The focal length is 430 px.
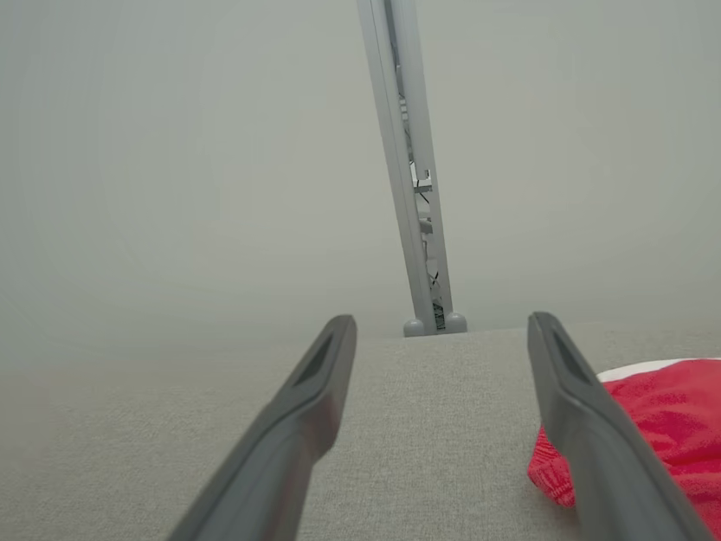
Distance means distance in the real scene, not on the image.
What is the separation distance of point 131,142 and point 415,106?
17.80 inches

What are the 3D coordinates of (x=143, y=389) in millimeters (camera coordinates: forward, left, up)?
(491, 227, -127)

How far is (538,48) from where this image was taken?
0.580 meters

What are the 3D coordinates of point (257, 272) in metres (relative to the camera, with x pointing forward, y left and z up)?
(0.802, 0.179, -0.004)

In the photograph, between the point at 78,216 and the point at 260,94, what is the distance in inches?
15.49

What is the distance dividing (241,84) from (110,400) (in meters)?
0.466

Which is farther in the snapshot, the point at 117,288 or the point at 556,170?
the point at 117,288

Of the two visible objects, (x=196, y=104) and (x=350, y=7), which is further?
(x=196, y=104)

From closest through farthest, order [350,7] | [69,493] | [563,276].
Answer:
[69,493], [350,7], [563,276]

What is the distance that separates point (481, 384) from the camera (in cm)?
36.4

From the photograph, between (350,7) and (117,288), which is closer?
(350,7)

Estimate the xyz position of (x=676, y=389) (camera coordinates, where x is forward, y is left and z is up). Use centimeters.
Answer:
(21.1, -17.8, -6.8)

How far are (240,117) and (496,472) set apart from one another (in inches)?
24.88

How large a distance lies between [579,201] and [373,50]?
0.388 m

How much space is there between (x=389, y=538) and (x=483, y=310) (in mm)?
561

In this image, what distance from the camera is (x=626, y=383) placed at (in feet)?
0.777

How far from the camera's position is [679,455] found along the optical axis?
18.5cm

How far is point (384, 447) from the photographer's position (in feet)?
1.037

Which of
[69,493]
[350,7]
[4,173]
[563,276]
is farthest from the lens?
[4,173]

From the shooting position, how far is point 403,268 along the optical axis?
75.3 centimetres

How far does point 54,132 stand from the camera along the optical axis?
76.4 centimetres

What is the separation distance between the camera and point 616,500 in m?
0.054

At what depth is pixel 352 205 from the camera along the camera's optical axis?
72.5 centimetres
